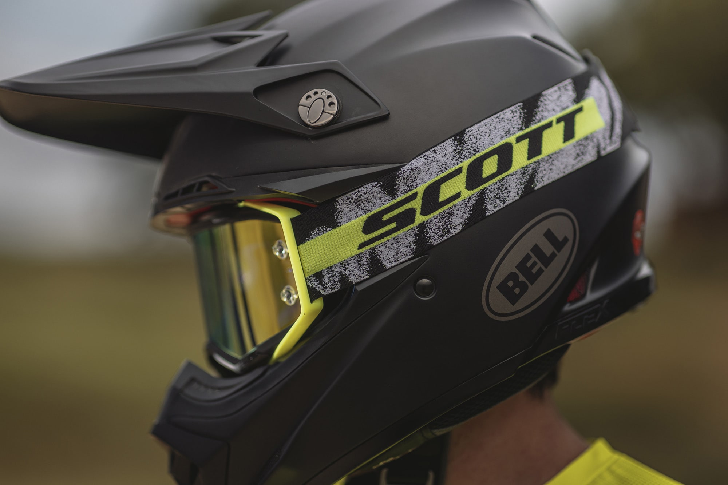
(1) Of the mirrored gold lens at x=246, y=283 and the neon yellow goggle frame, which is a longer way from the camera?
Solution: mirrored gold lens
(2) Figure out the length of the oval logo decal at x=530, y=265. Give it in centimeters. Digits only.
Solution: 8.2
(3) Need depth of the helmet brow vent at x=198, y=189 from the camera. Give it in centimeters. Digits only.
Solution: 44.0
